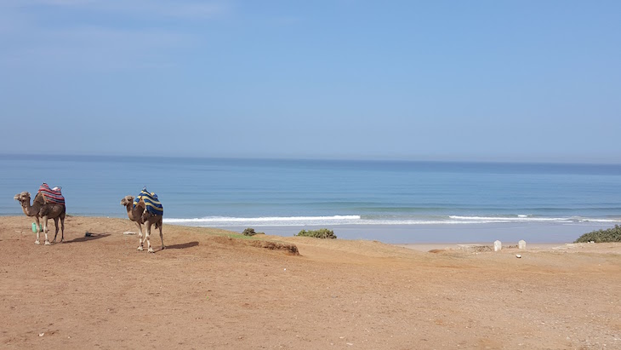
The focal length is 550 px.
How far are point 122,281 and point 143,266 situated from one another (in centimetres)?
138

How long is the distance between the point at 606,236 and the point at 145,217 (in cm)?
2112

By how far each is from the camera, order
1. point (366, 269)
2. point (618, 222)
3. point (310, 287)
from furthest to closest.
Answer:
point (618, 222) → point (366, 269) → point (310, 287)

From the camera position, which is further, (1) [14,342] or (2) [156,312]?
(2) [156,312]

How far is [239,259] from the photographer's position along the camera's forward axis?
13.2 metres

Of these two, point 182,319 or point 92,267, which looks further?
point 92,267

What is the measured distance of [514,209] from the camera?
168 ft

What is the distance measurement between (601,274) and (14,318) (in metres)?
13.7

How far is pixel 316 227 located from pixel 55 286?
27832 mm

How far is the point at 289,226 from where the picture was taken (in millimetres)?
37656

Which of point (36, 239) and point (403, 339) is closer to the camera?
point (403, 339)

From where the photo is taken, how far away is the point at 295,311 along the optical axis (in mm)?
9359

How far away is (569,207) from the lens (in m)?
54.0

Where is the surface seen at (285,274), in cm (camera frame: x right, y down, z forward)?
(-55, 217, 1202)

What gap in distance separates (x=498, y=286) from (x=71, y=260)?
9454 millimetres

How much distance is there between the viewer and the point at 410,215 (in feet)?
152

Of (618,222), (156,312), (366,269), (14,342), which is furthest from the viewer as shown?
(618,222)

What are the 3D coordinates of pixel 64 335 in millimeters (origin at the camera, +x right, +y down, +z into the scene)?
(-3435, 2231, 7680)

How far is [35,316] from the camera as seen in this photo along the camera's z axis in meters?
8.36

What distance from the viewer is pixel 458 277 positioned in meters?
13.1

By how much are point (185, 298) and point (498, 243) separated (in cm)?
1528

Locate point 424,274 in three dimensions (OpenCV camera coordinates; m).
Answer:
(2.76, 2.40, 13.27)

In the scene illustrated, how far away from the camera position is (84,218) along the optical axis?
18.1 m
